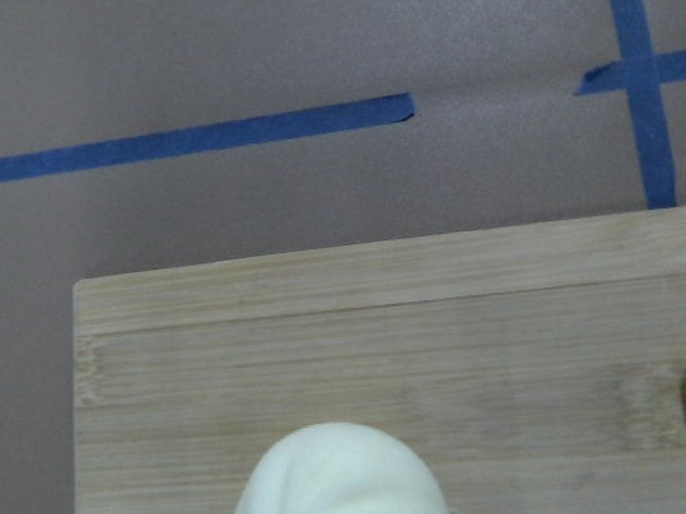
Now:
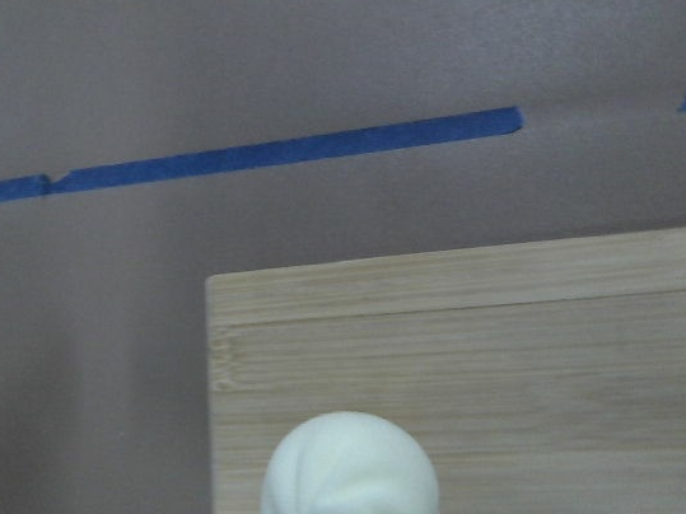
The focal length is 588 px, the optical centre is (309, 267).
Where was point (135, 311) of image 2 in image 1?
[6, 318]
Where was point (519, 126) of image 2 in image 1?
[411, 114]
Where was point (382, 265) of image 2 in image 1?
[258, 264]
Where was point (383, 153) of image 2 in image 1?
[270, 144]
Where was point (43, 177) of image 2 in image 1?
out of view
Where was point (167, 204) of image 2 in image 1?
[42, 202]
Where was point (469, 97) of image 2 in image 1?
[359, 83]
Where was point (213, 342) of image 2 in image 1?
[78, 354]
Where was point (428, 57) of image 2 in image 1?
[317, 41]
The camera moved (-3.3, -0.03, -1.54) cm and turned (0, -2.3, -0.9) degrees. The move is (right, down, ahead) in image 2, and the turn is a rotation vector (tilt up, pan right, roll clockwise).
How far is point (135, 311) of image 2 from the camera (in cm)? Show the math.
Match in image 1: (6, 318)
Lens distortion: small
With the camera's turn undone = (6, 318) rotated by (0, 2.3, 0.9) degrees = (35, 313)
Parallax in x = 35 - 135 = -100 px
Pixels from centre = 35 - 309 = -274 px
Depth = (focal length * move right - pixels from centre * move ahead) / parallax = (588 * (-3.3) - (-274) * (-1.54)) / (-100) = (-1940.4 - 421.96) / (-100) = -2362.36 / (-100) = 23.6 cm
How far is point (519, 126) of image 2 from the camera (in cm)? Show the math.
Match in image 1: (411, 114)
Lens distortion: small
With the camera's turn undone = (411, 114) rotated by (0, 2.3, 0.9) degrees = (438, 115)
Parallax in x = 438 - 519 = -81 px
Pixels from centre = 438 - 309 = 129 px
Depth = (focal length * move right - pixels from centre * move ahead) / parallax = (588 * (-3.3) - 129 * (-1.54)) / (-81) = (-1940.4 - (-198.66)) / (-81) = -1741.74 / (-81) = 21.5 cm
